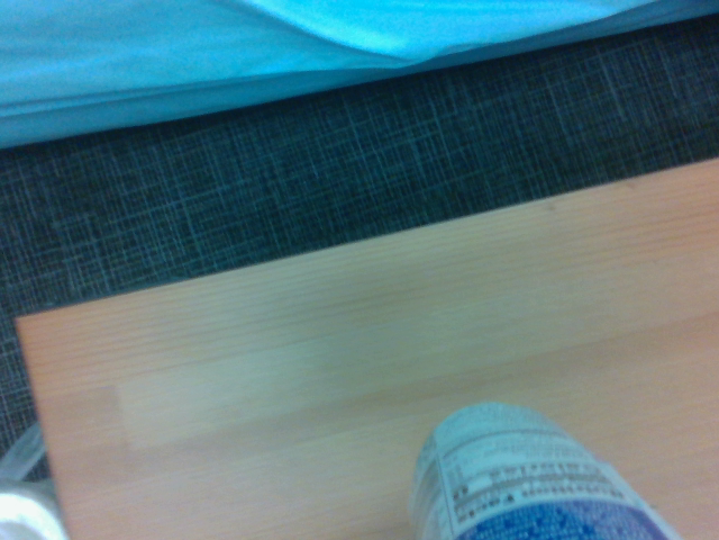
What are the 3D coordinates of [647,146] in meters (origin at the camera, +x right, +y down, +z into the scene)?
(0.354, -0.153, 0.839)

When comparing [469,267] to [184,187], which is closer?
[469,267]

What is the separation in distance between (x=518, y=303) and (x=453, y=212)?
511 mm

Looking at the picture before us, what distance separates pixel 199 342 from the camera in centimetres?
32.2

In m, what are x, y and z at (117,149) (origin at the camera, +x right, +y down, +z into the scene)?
(-0.291, -0.149, 0.829)

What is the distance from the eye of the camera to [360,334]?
0.325 meters

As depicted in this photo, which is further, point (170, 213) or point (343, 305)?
point (170, 213)

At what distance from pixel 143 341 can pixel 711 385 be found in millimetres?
272

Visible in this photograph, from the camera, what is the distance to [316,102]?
0.834m

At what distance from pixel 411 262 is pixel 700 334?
0.144m

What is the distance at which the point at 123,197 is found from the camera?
82.5cm

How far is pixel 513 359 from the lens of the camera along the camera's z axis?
32.7 cm

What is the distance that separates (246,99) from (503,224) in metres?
0.439

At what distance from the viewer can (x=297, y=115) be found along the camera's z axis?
833mm

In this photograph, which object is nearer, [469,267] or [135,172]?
[469,267]

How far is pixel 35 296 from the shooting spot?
32.15 inches

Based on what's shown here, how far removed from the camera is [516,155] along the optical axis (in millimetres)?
833

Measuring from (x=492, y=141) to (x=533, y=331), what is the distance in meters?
0.545

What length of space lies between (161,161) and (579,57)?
20.66 inches

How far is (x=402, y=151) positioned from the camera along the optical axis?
0.831 meters

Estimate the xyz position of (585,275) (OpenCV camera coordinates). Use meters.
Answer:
(0.110, 0.001, 0.331)
